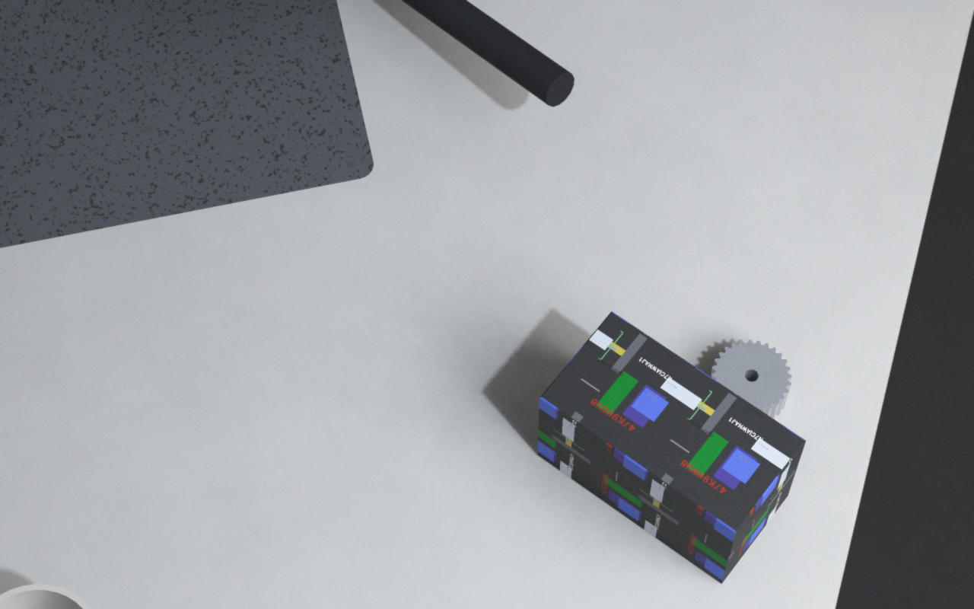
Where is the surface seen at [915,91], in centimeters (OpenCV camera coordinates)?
(25.5, -12.7, 119.4)

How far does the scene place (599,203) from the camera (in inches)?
45.68

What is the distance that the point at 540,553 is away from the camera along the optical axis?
1061 millimetres

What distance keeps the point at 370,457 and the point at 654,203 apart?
0.739ft

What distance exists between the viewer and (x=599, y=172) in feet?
3.839

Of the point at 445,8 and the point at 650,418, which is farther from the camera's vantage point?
the point at 445,8

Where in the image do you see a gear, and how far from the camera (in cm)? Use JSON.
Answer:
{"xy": [755, 375], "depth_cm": 109.1}

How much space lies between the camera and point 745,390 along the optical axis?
1081 mm

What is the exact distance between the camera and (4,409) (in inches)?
43.43

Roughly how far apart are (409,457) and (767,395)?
0.196 metres

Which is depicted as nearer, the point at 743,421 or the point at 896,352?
the point at 743,421

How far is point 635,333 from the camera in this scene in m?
1.037

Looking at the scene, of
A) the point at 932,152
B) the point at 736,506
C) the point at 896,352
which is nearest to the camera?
the point at 736,506

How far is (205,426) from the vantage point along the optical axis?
1.097m

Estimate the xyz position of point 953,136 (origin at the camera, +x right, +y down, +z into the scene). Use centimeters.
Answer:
(48.2, -17.4, 207.7)

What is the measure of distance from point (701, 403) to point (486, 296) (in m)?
0.167

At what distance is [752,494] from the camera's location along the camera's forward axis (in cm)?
99.5

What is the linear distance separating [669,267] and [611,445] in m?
0.166
